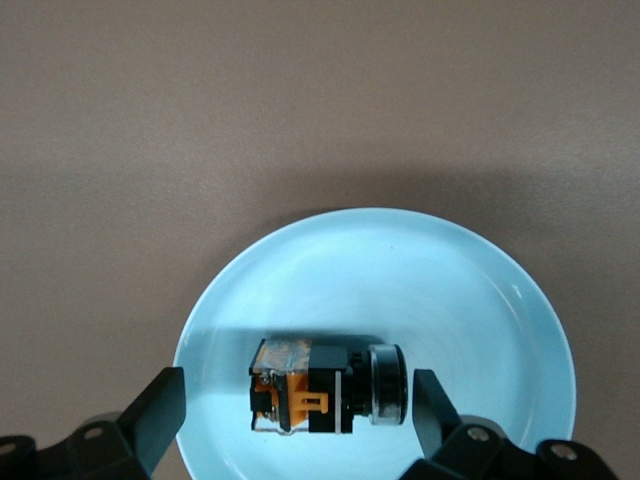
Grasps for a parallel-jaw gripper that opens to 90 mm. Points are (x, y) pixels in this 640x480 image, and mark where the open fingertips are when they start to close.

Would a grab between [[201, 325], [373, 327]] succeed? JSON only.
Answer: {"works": false, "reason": "blocked"}

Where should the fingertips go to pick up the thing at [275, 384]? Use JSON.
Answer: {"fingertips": [[247, 380], [415, 385]]}

